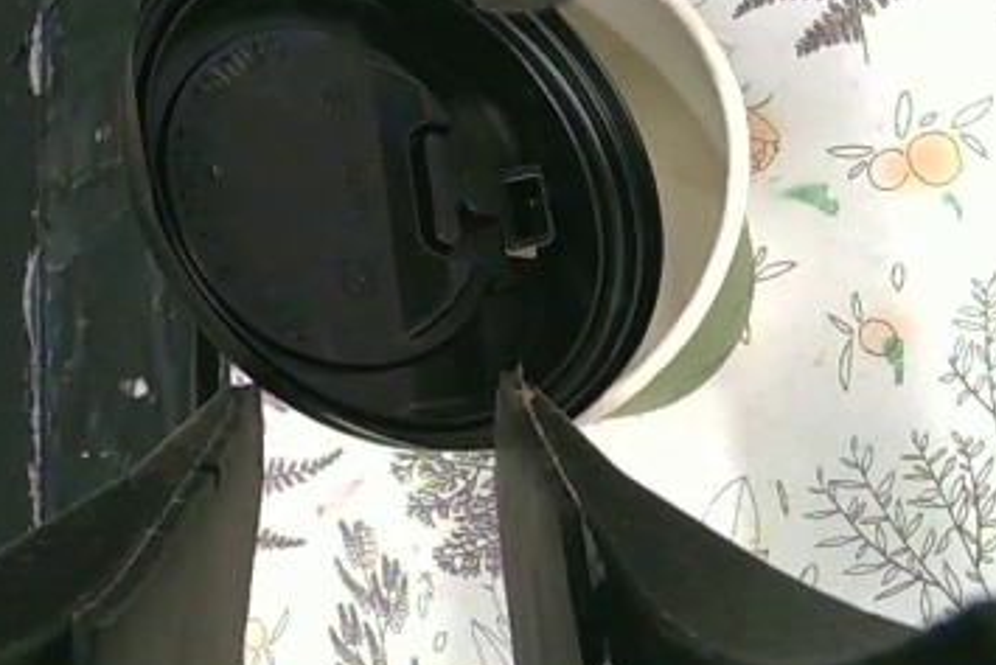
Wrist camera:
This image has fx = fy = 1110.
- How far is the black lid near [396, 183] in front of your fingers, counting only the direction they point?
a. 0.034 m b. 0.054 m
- a
